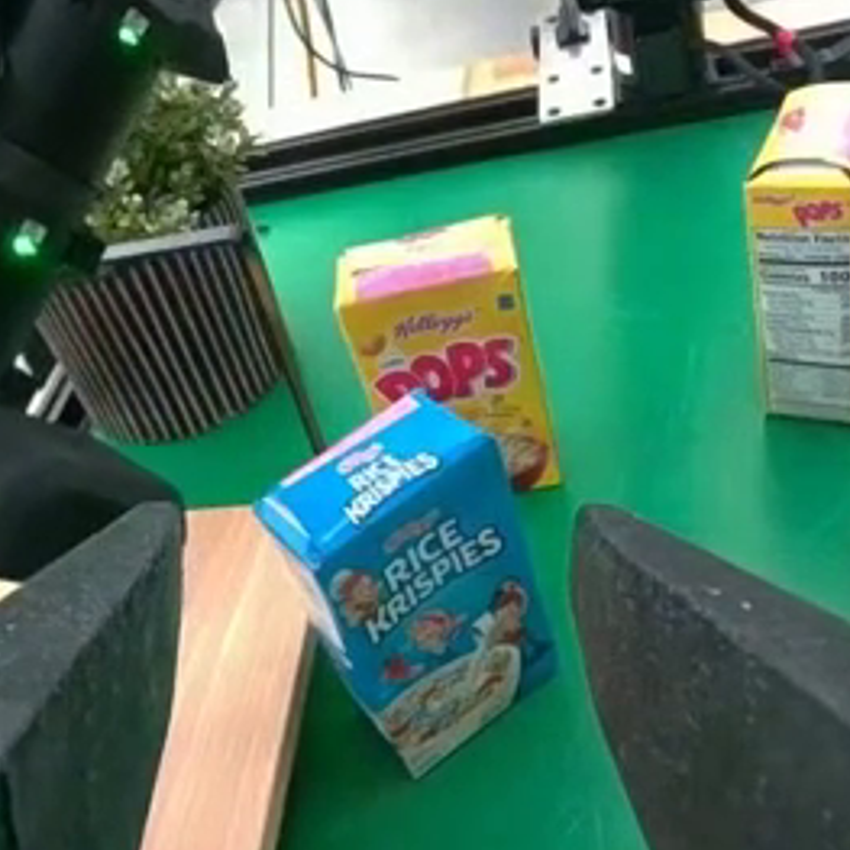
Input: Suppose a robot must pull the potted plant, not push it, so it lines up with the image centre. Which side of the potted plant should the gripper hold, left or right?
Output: right
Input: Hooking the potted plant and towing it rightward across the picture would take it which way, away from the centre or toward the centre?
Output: toward the centre
